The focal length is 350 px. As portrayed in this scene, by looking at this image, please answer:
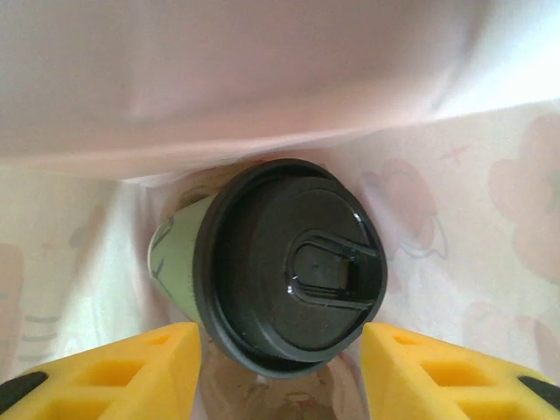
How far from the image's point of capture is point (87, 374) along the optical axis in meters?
0.066

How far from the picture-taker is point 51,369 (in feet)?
0.216

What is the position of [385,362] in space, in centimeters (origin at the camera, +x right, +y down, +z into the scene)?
(2.4, 3.3, 7.5)

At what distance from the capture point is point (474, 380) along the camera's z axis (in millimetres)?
67

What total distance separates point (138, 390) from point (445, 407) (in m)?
0.051

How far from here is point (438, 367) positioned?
71 millimetres

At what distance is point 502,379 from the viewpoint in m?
0.062

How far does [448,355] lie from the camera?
71mm

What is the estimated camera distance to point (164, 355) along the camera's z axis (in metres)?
0.071

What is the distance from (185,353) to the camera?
0.080 m

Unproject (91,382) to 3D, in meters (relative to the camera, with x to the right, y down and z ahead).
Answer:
(-0.036, 0.034, 0.067)

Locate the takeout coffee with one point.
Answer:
(293, 267)

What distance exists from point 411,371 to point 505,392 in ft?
0.049
